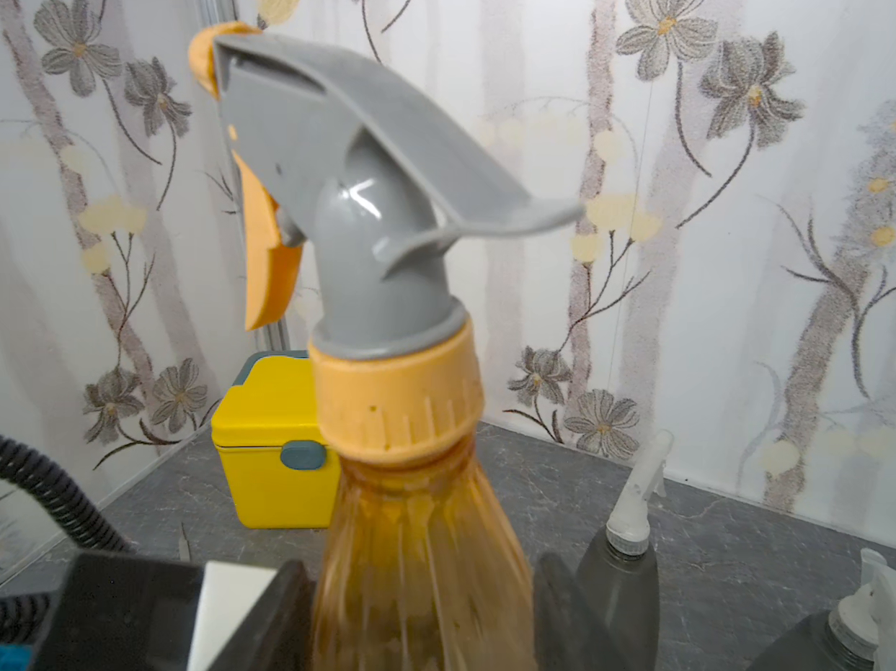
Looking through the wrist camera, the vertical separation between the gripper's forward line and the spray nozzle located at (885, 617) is 19.3 cm down.
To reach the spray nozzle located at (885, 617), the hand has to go right.
